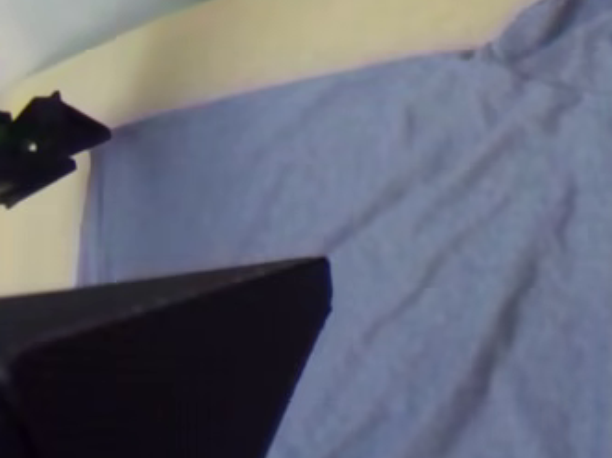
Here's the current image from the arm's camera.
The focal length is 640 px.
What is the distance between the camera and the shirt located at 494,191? Close to 33 cm.
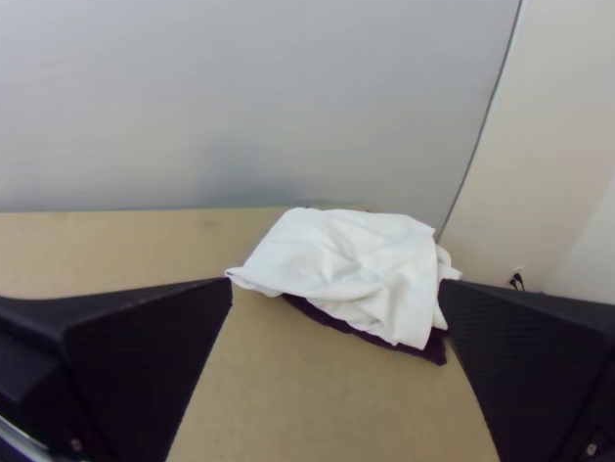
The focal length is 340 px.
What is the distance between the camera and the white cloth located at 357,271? Close to 41 cm.
